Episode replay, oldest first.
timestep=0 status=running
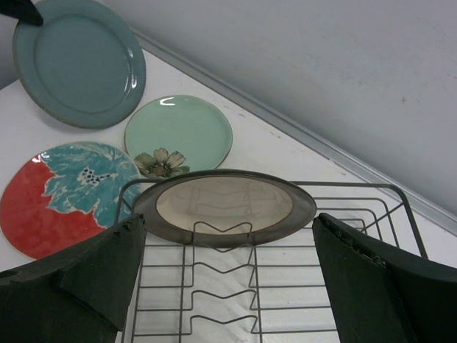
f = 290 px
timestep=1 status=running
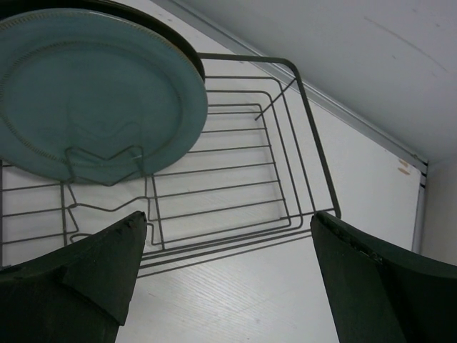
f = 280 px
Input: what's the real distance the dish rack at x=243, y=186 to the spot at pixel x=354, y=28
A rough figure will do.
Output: around 329 mm
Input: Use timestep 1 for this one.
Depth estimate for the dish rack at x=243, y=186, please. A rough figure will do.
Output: around 433 mm
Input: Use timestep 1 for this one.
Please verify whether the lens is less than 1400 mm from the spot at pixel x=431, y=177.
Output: yep
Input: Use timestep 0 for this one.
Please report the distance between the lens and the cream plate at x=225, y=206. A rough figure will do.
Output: around 379 mm
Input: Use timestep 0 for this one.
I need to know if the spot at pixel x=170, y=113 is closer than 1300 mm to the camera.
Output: yep
